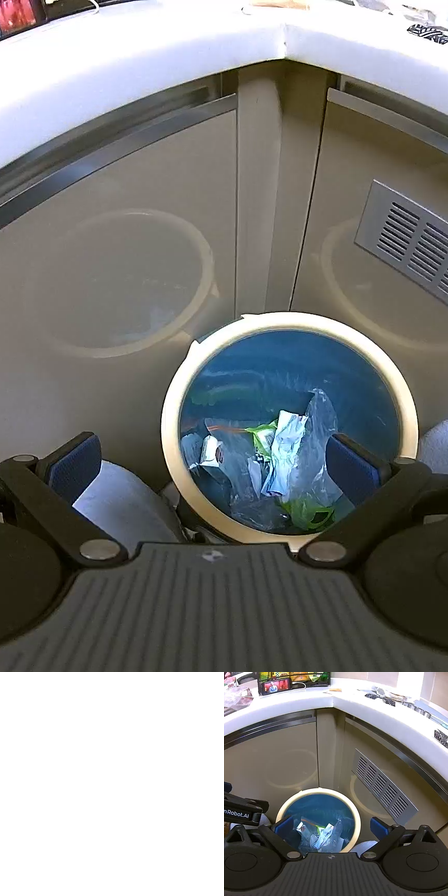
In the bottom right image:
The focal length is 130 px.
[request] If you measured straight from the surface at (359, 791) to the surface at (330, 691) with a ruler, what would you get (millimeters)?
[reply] 335 millimeters
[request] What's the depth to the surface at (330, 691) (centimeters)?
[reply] 32.2 centimeters from the camera.
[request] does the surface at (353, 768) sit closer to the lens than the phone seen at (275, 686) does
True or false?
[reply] true
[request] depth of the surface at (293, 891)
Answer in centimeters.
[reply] About 3.2 centimeters from the camera.
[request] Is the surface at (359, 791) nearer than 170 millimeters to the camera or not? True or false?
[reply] false
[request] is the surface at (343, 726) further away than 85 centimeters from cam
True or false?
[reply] false
